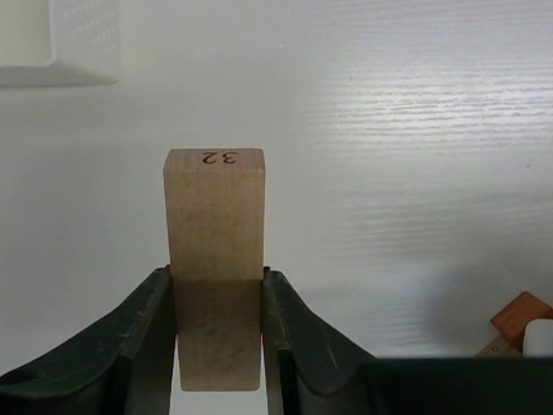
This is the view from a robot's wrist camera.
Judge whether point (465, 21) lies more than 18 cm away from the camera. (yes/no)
Yes

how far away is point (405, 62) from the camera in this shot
30.1 cm

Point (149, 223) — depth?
31.0 cm

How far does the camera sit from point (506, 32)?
30.1 cm

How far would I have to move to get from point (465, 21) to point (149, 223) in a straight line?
22.3 cm

